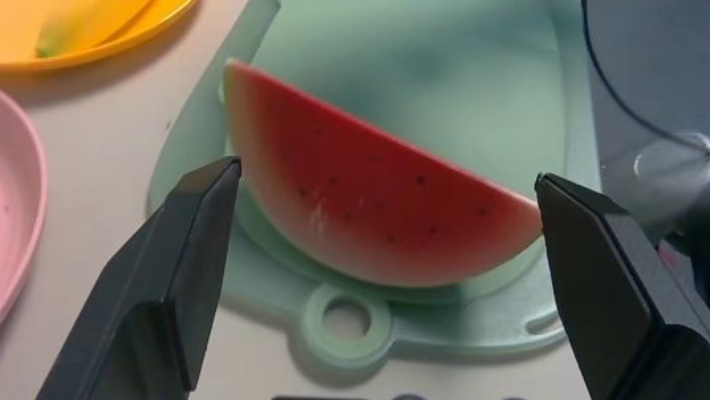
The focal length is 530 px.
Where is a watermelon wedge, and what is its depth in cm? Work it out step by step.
Pixel: (364, 201)
Opposite edges: (230, 137), (495, 265)
Size in pixels = sqrt((495 - 230)**2 + (265 - 137)**2) = 294 px
True size ~ 11.3 cm
Depth = focal length * true size / size in pixels = 530 * 11.3 / 294 = 20.4 cm
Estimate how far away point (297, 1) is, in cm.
35.3
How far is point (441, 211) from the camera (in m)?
0.185
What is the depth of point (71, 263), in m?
0.226
